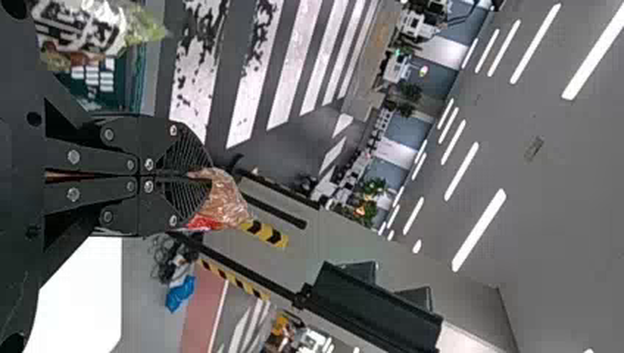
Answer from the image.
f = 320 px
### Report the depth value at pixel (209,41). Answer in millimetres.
Depth: 1933 mm.

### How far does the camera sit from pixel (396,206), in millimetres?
Estimated at 13354 mm.

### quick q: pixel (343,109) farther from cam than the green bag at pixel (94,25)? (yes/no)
Yes.

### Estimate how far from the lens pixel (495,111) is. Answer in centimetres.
Its depth is about 567.2 cm.

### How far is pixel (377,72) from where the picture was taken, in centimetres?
Somewhere near 815.0 cm.

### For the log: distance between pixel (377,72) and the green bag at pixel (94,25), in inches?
Somewhere around 331.3 in.

